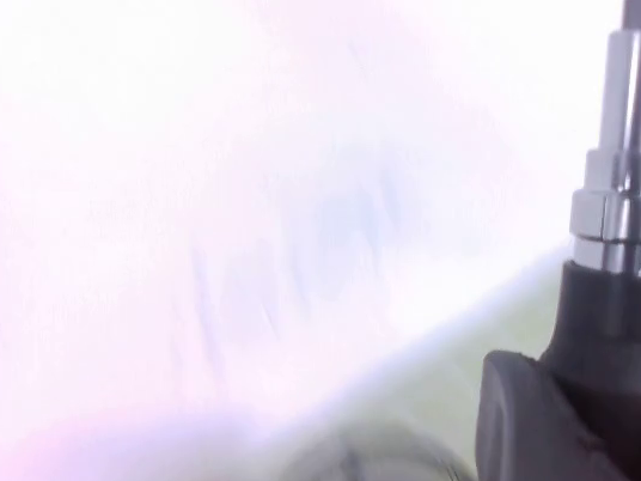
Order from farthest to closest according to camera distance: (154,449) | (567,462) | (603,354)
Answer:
(154,449)
(603,354)
(567,462)

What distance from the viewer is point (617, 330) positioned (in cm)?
10.2

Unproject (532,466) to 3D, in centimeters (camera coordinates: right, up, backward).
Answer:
(2.2, -2.3, -7.5)

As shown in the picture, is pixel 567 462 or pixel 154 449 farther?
pixel 154 449

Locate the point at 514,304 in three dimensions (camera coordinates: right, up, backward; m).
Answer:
(0.138, -0.046, -0.517)

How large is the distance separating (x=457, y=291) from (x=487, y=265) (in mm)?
26

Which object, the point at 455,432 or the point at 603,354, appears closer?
the point at 603,354

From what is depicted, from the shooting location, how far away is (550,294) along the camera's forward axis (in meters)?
0.532

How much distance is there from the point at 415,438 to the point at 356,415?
0.128ft

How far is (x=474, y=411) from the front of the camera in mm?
456

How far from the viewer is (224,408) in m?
0.388

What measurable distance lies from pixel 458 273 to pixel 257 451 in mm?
163

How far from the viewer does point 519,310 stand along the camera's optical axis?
20.60 inches

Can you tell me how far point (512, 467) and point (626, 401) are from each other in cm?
3.5

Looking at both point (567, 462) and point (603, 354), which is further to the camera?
point (603, 354)

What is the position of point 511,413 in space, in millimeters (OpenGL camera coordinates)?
(23, -21, -89)

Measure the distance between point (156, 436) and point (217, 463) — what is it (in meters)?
0.046

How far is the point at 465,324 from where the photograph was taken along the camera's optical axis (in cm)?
49.0

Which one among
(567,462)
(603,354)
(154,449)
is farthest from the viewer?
(154,449)

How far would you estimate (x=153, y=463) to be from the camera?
0.374m

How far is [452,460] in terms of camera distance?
0.429m

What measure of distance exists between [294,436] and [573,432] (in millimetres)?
361

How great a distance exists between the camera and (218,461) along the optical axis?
0.399 m
